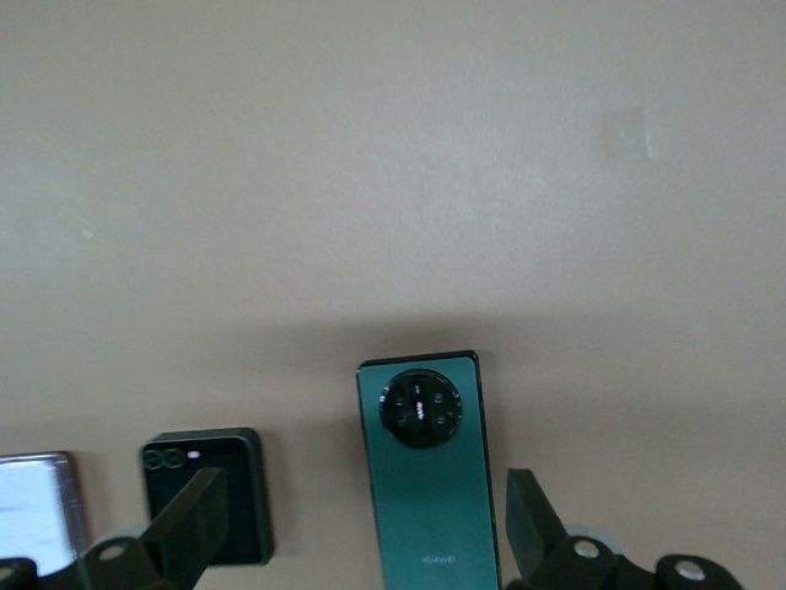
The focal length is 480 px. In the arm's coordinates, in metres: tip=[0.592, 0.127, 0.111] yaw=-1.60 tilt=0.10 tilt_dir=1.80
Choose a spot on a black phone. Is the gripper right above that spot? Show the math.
Black phone: at (247, 507)
Spot straight below the gripper: (396, 388)
Error right in the picture ≈ -0.092 m
Error up in the picture ≈ -0.075 m
Picture right, in the arm's axes = (cos(yaw), sin(yaw)) = (cos(-1.60), sin(-1.60)) = (-0.029, -1.000)
Picture up, in the arm's axes = (-sin(yaw), cos(yaw)) = (1.000, -0.029)
Move = error right × picture right + error up × picture up = -0.092 × (-0.029, -1.000) + (-0.075) × (1.000, -0.029) = (-0.072, 0.094) m
New position = tip + move = (0.592, 0.127) + (-0.072, 0.094) = (0.520, 0.221) m
Length of the move = √((-0.072)² + 0.094²) = 0.118 m
Lined up (within 0.02 m)? 0.118 ≥ 0.02, so no
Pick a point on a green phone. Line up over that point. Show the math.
Green phone: at (429, 467)
Spot straight below the gripper: (396, 388)
Error right in the picture ≈ 0.018 m
Error up in the picture ≈ -0.047 m
Picture right, in the arm's axes = (cos(yaw), sin(yaw)) = (cos(-1.60), sin(-1.60)) = (-0.029, -1.000)
Picture up, in the arm's axes = (-sin(yaw), cos(yaw)) = (1.000, -0.029)
Move = error right × picture right + error up × picture up = 0.018 × (-0.029, -1.000) + (-0.047) × (1.000, -0.029) = (-0.048, -0.017) m
New position = tip + move = (0.592, 0.127) + (-0.048, -0.017) = (0.544, 0.110) m
Length of the move = √((-0.048)² + (-0.017)²) = 0.051 m
Lined up before moving (within 0.02 m)? 0.051 ≥ 0.02, so no
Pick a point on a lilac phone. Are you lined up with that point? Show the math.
Lilac phone: at (37, 504)
Spot straight below the gripper: (396, 388)
Error right in the picture ≈ -0.224 m
Error up in the picture ≈ -0.076 m
Picture right, in the arm's axes = (cos(yaw), sin(yaw)) = (cos(-1.60), sin(-1.60)) = (-0.029, -1.000)
Picture up, in the arm's axes = (-sin(yaw), cos(yaw)) = (1.000, -0.029)
Move = error right × picture right + error up × picture up = -0.224 × (-0.029, -1.000) + (-0.076) × (1.000, -0.029) = (-0.070, 0.226) m
New position = tip + move = (0.592, 0.127) + (-0.070, 0.226) = (0.522, 0.353) m
Length of the move = √((-0.070)² + 0.226²) = 0.237 m
Lined up (within 0.02 m)? 0.237 ≥ 0.02, so no
